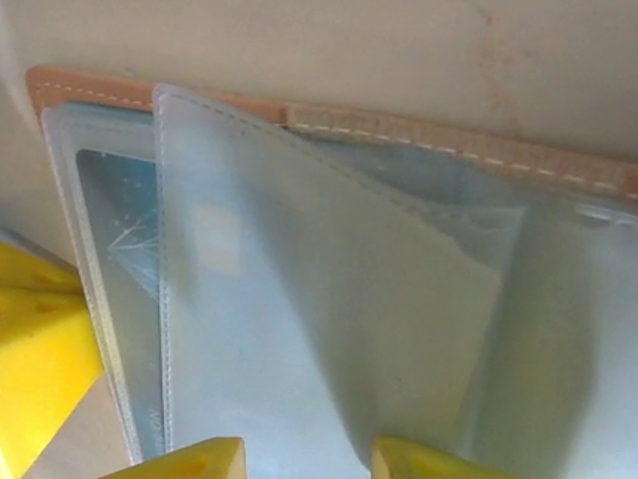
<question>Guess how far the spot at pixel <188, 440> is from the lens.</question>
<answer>12.2 centimetres</answer>
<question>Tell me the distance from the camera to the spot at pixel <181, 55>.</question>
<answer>9.1 centimetres</answer>
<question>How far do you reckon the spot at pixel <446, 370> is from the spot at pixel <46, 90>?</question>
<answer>9.0 centimetres</answer>
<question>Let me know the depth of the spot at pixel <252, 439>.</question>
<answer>11.0 centimetres</answer>
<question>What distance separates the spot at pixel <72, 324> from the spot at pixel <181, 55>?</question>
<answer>6.1 centimetres</answer>
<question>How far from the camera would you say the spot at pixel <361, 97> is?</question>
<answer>7.7 centimetres</answer>
